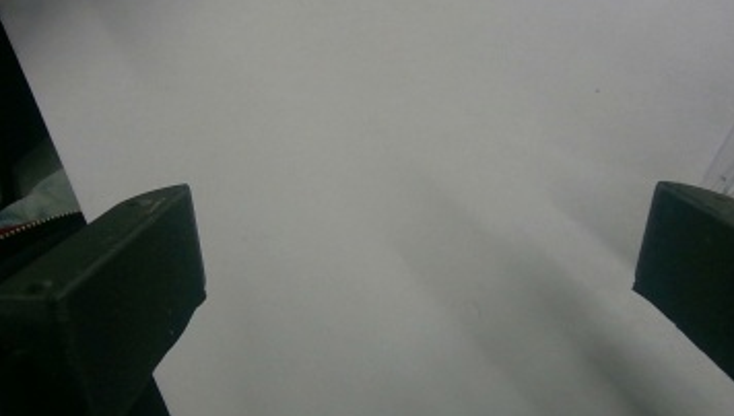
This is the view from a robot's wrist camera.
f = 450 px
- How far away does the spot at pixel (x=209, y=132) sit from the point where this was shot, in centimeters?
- Roughly 21.7 centimeters.
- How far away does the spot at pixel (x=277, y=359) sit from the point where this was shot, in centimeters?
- Roughly 15.5 centimeters.
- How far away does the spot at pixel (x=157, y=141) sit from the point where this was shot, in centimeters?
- Roughly 22.8 centimeters.
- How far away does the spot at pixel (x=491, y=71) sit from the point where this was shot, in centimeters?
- Roughly 17.3 centimeters.
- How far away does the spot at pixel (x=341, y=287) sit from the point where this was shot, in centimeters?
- Roughly 15.8 centimeters.
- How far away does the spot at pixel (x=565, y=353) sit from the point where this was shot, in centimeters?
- Roughly 12.3 centimeters.
